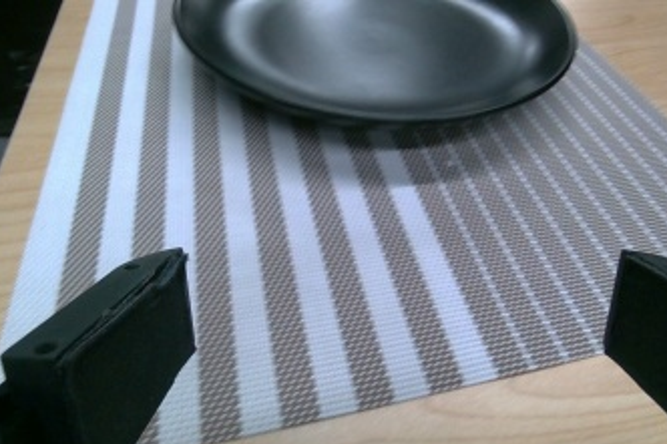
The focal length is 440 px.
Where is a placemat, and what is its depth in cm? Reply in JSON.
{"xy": [356, 272], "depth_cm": 16.0}
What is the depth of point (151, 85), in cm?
22.2
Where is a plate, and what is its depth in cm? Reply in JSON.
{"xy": [376, 51], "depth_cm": 25.4}
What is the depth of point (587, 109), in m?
0.232
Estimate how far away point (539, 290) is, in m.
0.160
